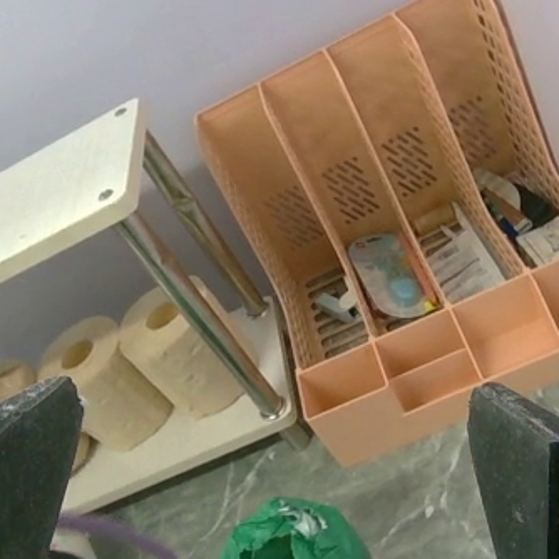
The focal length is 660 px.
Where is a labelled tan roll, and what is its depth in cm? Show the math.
Pixel: (128, 409)
Edge pixels: (63, 332), (148, 436)
Size in pixels = sqrt((148 - 63)**2 + (436 - 332)**2) = 134 px
Real size ~ 14.9 cm
Depth = focal length * real size / size in pixels = 660 * 14.9 / 134 = 73.4 cm
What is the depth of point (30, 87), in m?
0.718
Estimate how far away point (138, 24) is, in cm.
69.3
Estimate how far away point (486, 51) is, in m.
0.729
